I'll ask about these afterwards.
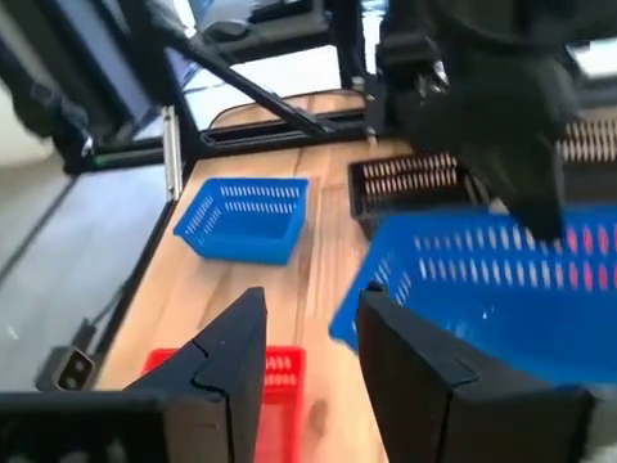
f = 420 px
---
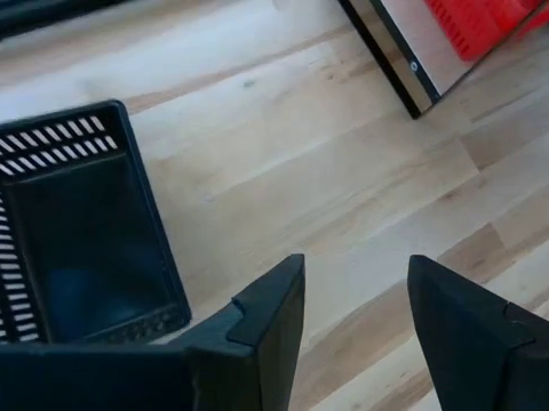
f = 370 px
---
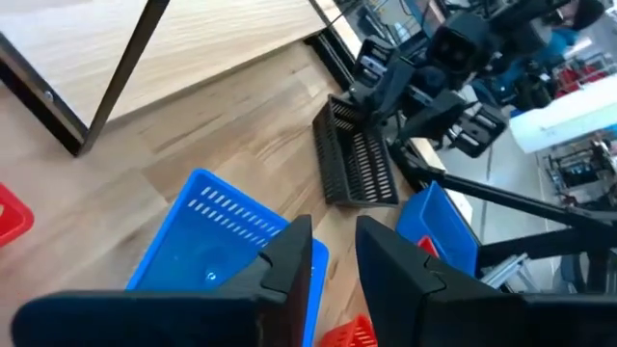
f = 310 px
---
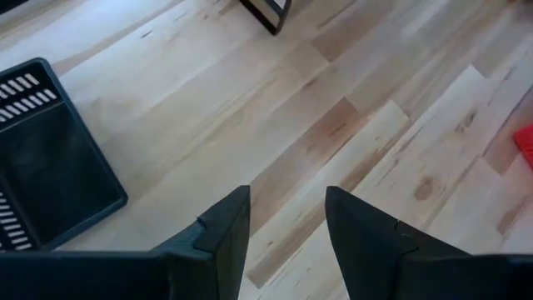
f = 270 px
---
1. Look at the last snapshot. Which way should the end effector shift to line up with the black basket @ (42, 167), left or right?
Left
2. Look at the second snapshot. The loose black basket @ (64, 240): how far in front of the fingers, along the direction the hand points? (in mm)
Approximately 146mm
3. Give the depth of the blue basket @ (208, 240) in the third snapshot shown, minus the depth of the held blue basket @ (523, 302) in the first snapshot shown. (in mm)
-91mm
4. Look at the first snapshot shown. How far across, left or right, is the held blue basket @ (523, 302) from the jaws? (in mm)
Right 223mm
